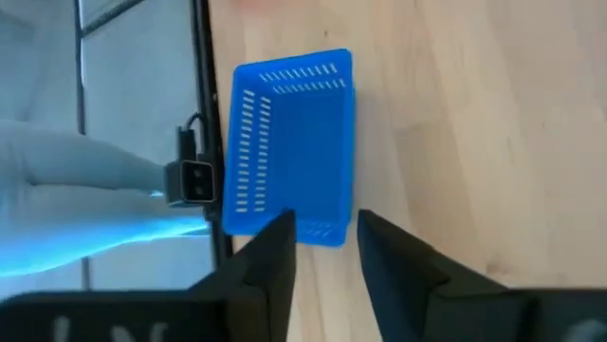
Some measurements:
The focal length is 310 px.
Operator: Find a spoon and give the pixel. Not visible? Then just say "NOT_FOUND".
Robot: NOT_FOUND
Operator: Find the blue basket and give the pixel. Not visible? Then just say "NOT_FOUND".
Robot: (291,142)
